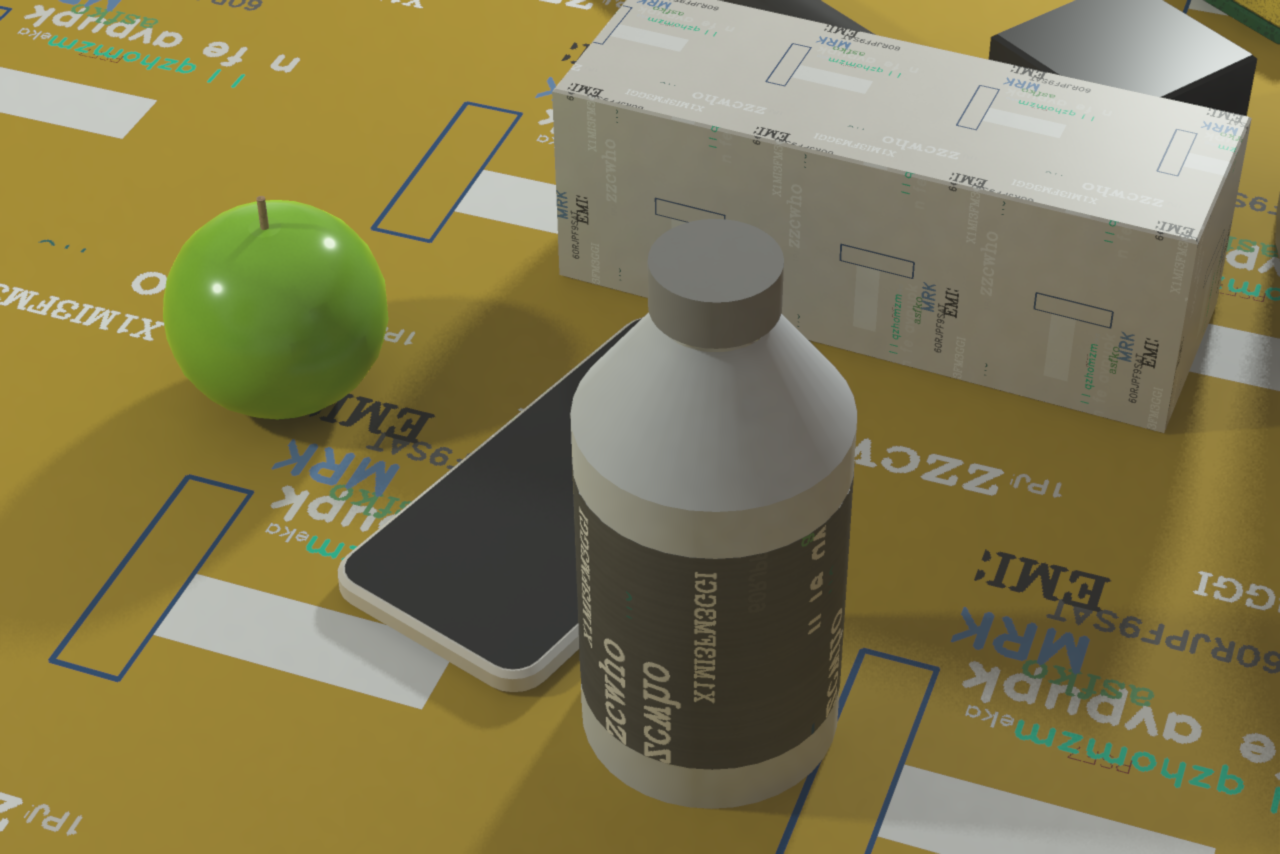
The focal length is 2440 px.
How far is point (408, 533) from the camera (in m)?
0.672
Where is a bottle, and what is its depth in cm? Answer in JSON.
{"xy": [712, 530], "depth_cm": 54.5}
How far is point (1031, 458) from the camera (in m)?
0.705
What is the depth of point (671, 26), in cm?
74.9
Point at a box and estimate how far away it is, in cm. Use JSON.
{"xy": [910, 197], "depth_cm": 69.5}
